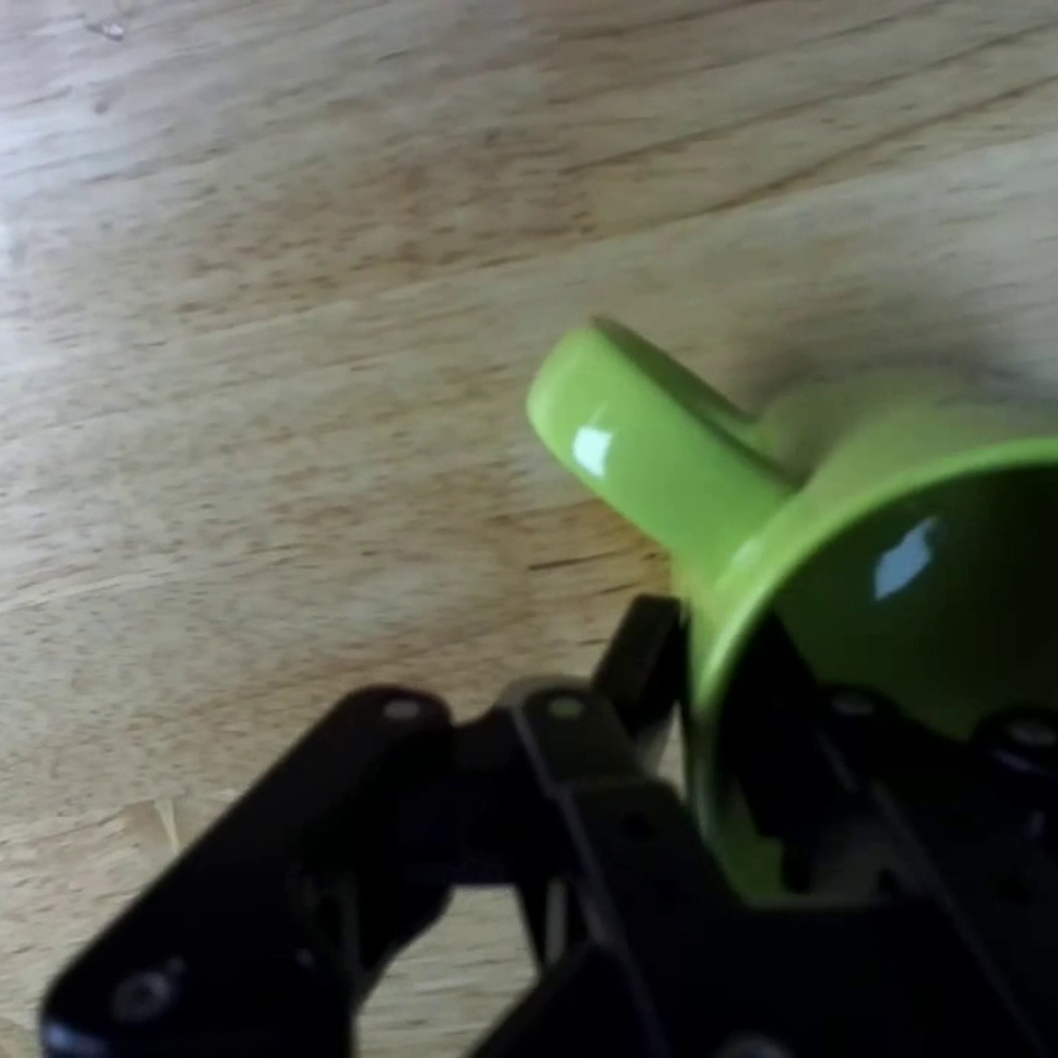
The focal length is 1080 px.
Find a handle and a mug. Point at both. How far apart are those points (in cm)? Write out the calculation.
Handle: pixel (651, 438), depth ≈ 14.7 cm
Mug: pixel (998, 556), depth ≈ 21.0 cm
Difference in the image plane ≈ 7.8 cm
Depth difference = 21.0 - 14.7 = 6.3 cm
Straight-line distance = sqrt(difference in the image plane^2 + depth difference^2) = sqrt(7.8^2 + 6.3^2) = 10.0 cm
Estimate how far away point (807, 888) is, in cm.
12.9
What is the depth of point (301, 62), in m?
0.208
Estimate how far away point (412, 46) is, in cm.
20.5
